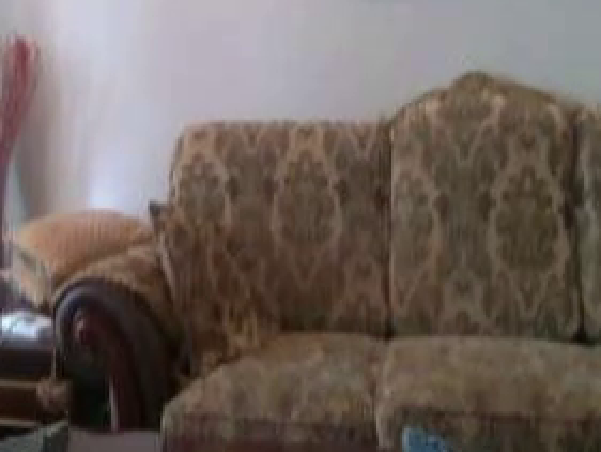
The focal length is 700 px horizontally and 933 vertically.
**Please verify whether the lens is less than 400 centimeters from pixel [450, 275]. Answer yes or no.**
Yes.

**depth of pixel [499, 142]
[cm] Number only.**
223

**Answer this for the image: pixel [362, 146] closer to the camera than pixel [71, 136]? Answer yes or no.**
Yes.

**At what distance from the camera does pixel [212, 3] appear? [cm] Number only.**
262

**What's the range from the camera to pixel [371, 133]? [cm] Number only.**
232

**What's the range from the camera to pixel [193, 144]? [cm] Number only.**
238

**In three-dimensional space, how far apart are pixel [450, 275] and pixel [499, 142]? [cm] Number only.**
34

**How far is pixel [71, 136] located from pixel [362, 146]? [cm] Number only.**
122

